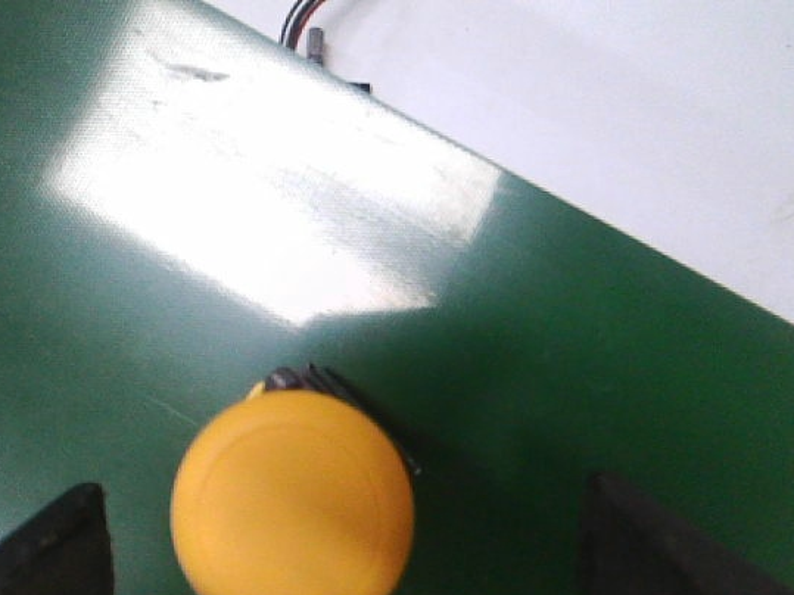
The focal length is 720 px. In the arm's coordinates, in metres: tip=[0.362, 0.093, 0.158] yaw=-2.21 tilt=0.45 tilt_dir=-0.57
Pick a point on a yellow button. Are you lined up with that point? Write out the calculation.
Yellow button: at (292, 519)
Spot straight below the gripper: (359, 535)
Error right in the image ≈ -0.011 m
Error up in the image ≈ 0.003 m
Image right, in the arm's axes = (cos(yaw), sin(yaw)) = (cos(-2.21), sin(-2.21)) = (-0.597, -0.803)
Image up, in the arm's axes = (-sin(yaw), cos(yaw)) = (0.803, -0.597)
Move = error right × image right + error up × image up = -0.011 × (-0.597, -0.803) + 0.003 × (0.803, -0.597) = (0.009, 0.007) m
New position = tip + move = (0.362, 0.093) + (0.009, 0.007) = (0.371, 0.100) m
Length of the move = √(0.009² + 0.007²) = 0.011 m
Lined up (within 0.02 m)? 0.011 < 0.02, so yes
